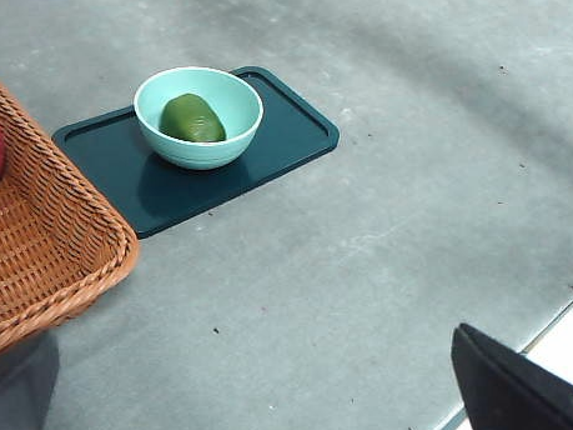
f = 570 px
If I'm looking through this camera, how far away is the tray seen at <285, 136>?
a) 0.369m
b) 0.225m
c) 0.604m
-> c) 0.604m
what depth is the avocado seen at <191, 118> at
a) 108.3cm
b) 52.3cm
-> b) 52.3cm
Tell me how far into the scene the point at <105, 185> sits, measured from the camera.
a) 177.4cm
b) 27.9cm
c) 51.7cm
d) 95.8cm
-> c) 51.7cm
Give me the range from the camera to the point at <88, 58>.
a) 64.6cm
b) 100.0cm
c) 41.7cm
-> a) 64.6cm
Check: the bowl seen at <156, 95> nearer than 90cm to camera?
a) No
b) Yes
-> b) Yes
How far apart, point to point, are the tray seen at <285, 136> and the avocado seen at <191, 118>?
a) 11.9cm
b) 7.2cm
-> a) 11.9cm
